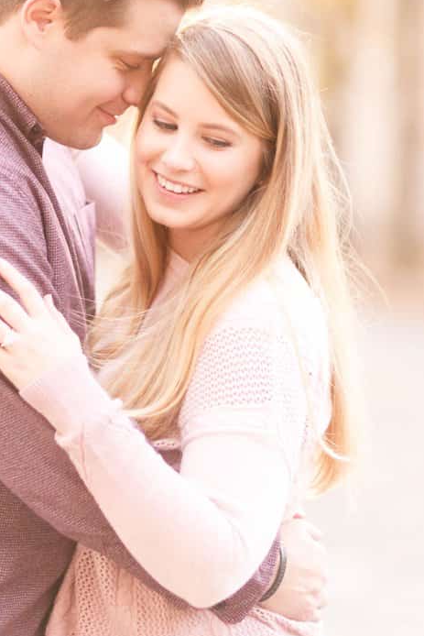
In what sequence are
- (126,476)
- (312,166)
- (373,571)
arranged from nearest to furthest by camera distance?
(126,476), (312,166), (373,571)

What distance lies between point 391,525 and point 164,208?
5543mm

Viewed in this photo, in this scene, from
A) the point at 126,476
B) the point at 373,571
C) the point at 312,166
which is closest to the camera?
the point at 126,476

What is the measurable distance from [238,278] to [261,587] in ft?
1.51

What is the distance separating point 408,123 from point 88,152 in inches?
829

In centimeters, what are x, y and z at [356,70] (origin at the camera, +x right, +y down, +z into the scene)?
(280, -478, 3106)

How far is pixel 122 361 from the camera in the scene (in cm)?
255

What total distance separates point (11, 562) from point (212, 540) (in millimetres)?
353

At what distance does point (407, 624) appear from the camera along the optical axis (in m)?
6.35

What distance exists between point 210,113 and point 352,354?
0.46 metres

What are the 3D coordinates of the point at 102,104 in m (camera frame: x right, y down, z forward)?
(-0.18, -0.34, 2.56)

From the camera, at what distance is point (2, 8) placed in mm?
2456

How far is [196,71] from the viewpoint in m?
2.56

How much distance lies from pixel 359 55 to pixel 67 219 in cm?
2805

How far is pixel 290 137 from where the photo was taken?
2.59m

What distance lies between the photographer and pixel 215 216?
2653mm

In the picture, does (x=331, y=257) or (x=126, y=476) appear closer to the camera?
(x=126, y=476)

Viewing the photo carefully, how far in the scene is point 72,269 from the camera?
8.08ft

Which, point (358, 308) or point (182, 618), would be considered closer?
point (182, 618)

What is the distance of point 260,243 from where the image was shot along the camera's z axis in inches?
99.6

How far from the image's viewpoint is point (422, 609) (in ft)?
21.5

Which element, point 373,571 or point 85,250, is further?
point 373,571

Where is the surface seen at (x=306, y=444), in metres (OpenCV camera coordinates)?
(0.15, 0.20, 2.57)
